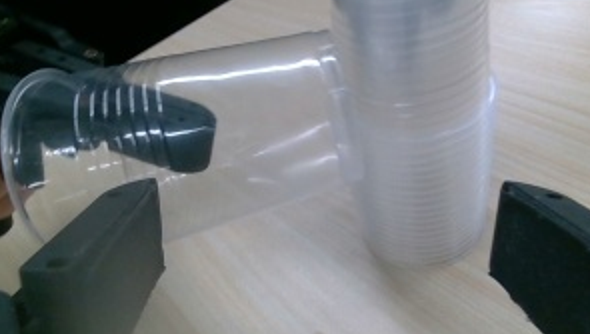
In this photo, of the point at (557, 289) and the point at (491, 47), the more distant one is the point at (491, 47).
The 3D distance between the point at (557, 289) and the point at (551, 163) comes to 210 millimeters.
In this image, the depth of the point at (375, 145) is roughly 181 millimeters.
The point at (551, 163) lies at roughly 261 millimeters from the camera.
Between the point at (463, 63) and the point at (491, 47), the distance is 231 millimeters.
